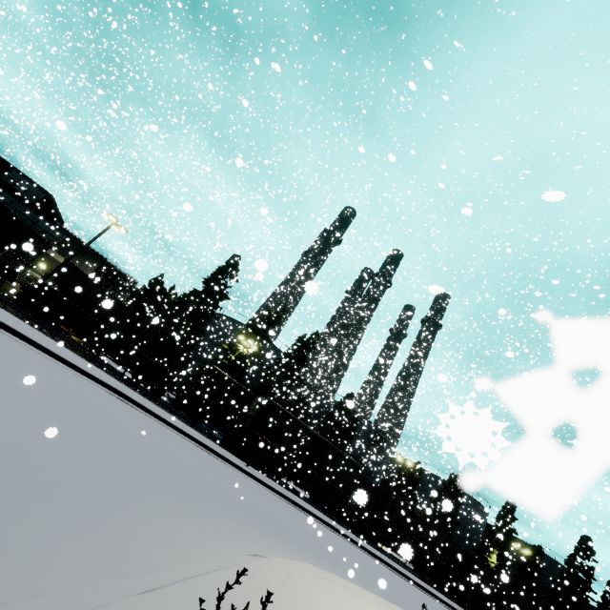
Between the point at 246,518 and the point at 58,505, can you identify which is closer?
the point at 58,505

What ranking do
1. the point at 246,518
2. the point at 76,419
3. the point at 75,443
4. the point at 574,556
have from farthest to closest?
1. the point at 574,556
2. the point at 246,518
3. the point at 76,419
4. the point at 75,443

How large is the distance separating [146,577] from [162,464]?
5136mm

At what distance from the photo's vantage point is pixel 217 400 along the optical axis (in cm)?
2753

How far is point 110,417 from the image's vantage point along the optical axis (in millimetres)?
8125

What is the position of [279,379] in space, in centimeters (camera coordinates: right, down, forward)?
(-306, 907, 3697)

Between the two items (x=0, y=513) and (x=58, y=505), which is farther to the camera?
(x=58, y=505)

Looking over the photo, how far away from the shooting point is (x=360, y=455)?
148 feet

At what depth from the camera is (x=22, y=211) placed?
94.1ft

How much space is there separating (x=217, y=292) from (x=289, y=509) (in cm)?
3002

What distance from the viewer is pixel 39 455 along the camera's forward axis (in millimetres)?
3506

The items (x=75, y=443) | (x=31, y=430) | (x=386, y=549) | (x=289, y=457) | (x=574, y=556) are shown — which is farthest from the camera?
(x=574, y=556)

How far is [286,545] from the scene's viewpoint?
7453mm

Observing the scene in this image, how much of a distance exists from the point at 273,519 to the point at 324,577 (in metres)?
4.83

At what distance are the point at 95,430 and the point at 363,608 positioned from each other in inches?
232

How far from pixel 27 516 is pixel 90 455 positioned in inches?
96.3

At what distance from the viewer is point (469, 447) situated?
0.88 meters

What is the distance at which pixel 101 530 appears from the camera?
9.49ft

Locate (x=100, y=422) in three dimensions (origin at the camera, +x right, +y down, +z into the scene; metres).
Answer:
(-4.65, 2.68, 6.93)

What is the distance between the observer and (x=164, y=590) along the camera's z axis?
2.03m

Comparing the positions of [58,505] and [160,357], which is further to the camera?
[160,357]

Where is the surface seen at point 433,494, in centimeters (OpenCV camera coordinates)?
(188, 277, 446)

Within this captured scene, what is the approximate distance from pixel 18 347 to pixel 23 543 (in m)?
9.80
